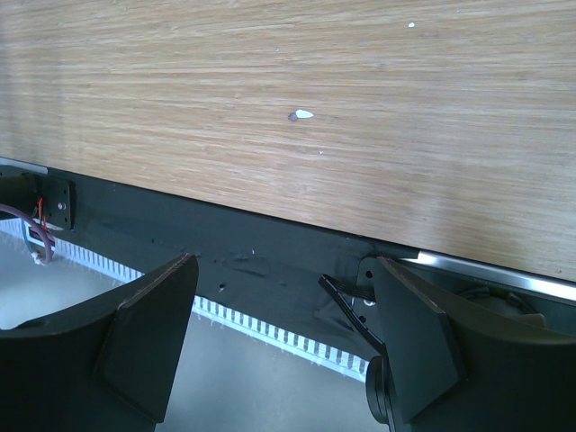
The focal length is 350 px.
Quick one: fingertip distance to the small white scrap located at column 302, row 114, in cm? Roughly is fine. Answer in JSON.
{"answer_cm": 18}

